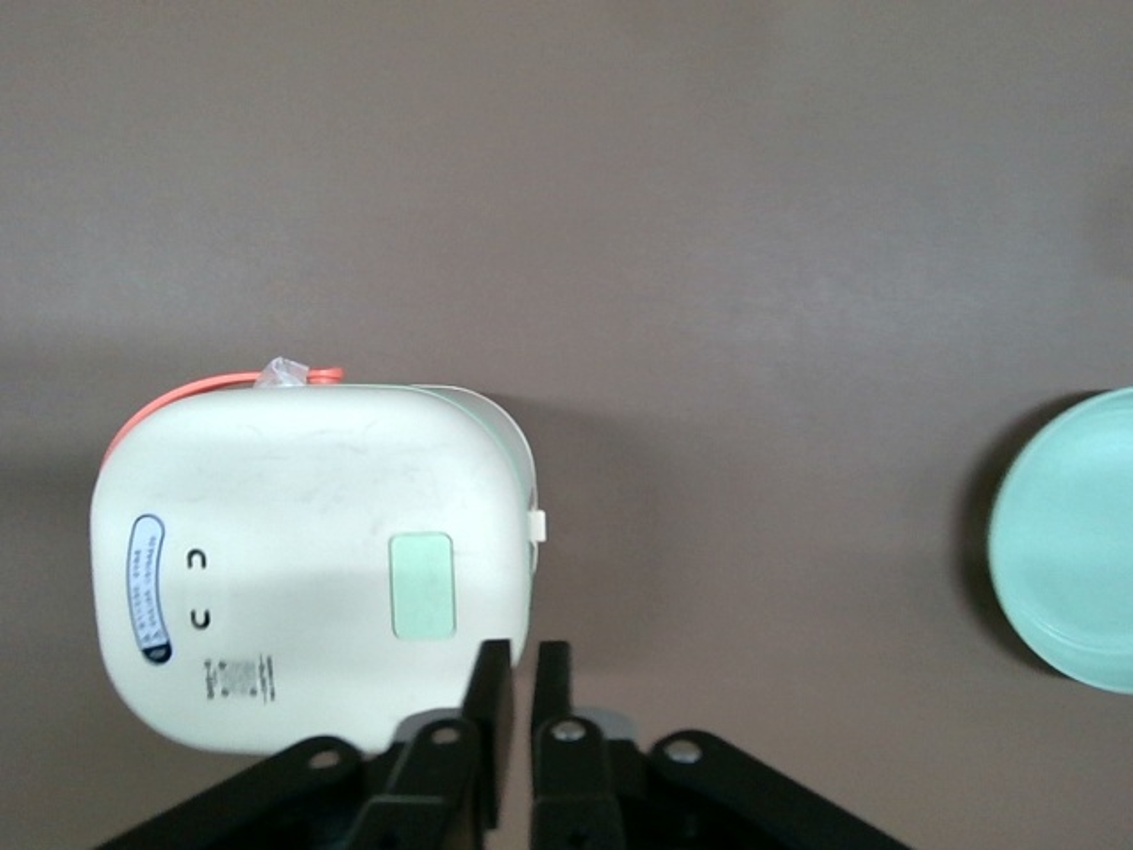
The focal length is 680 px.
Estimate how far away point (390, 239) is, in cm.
45.3
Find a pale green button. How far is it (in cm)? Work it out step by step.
Location: (422, 587)
Opposite edges: (419, 532), (424, 639)
Apparent size = sqrt((424 - 419)^2 + (639 - 532)^2) = 107 px
Real size ≈ 4.6 cm
Distance = focal length * real size / apparent size = 680 * 4.6 / 107 = 29.2 cm
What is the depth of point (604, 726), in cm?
11.1
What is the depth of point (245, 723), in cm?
28.9
